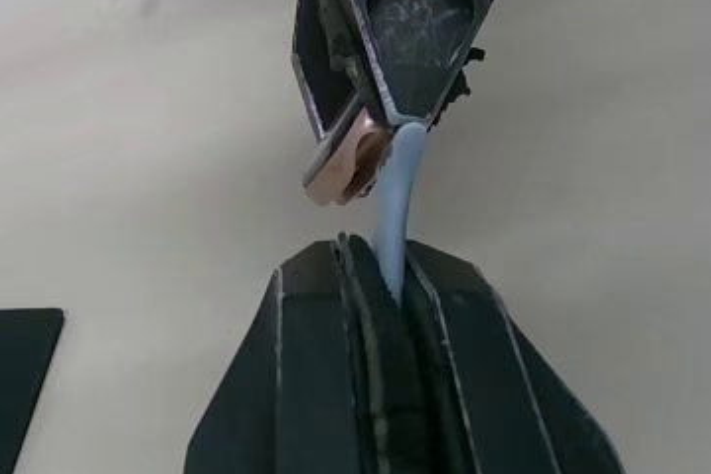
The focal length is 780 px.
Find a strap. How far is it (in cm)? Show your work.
Location: (397, 186)
Opposite edges: (384, 278), (407, 122)
Apparent size = sqrt((407 - 384)**2 + (278 - 122)**2) = 158 px
Physical size ~ 1.7 cm
Depth = focal length * physical size / apparent size = 780 * 1.7 / 158 = 8.4 cm
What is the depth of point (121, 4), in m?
0.287
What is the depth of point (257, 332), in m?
0.076
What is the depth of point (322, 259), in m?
0.087
